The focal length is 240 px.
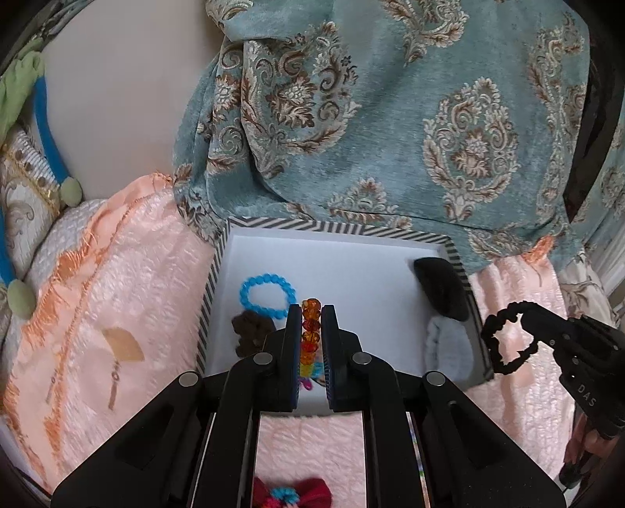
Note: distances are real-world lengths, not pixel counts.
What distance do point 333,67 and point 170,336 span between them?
398 mm

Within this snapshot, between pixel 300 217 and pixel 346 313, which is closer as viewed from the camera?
pixel 346 313

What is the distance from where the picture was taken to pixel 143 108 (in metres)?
0.286

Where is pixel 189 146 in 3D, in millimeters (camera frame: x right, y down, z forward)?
(-165, -151, 278)

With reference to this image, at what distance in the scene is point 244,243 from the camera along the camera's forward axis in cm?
30.8

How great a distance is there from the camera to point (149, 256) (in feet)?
0.921

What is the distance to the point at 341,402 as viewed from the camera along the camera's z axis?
2.42 inches

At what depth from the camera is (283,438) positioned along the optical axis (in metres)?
0.179

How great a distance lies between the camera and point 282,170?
0.331m

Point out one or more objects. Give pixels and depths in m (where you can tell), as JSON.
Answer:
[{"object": "rainbow bead bracelet", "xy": [311, 332]}, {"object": "white box", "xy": [344, 266], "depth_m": 0.311}, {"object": "blue bead bracelet", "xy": [268, 293]}, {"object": "brown scrunchie", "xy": [252, 332], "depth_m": 0.221}, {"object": "teal patterned blanket", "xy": [391, 117], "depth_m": 0.287}]

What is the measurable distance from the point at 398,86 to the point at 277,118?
0.584 ft

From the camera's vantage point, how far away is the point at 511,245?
0.358 metres

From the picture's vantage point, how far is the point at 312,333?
125 mm

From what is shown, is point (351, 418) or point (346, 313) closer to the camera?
point (351, 418)

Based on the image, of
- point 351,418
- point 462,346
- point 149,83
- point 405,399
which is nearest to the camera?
point 405,399

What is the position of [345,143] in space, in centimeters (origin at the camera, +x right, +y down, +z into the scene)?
(4.9, -15.4, 30.4)

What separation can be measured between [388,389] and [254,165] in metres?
0.332

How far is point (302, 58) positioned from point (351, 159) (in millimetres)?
163
